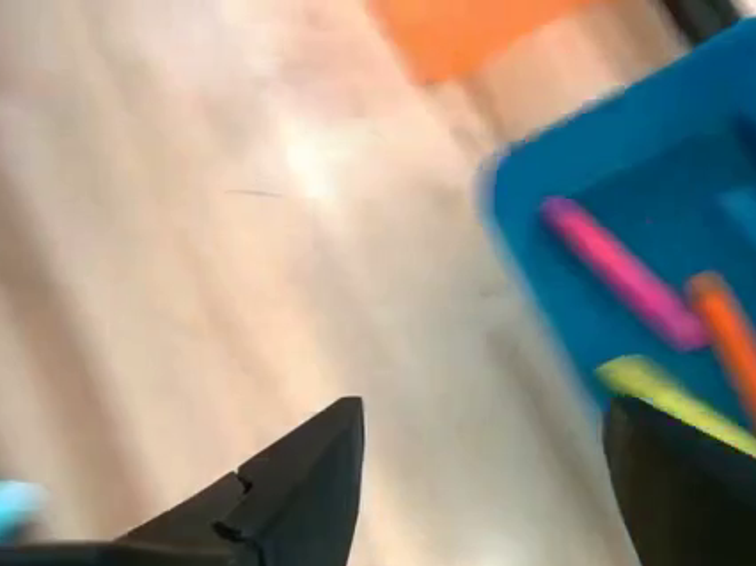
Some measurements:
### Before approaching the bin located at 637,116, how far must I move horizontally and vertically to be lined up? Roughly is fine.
right 7 cm; up 5 cm

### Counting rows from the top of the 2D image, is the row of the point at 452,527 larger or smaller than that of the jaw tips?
larger

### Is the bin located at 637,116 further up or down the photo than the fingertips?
up

